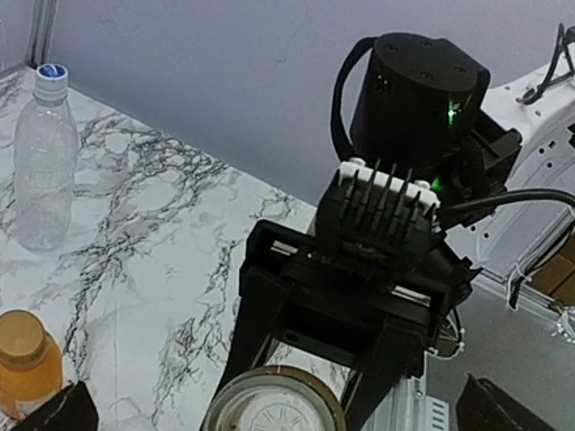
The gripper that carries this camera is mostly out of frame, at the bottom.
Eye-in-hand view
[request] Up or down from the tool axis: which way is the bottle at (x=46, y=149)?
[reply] down
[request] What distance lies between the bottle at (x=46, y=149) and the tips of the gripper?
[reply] roughly 35.8 cm
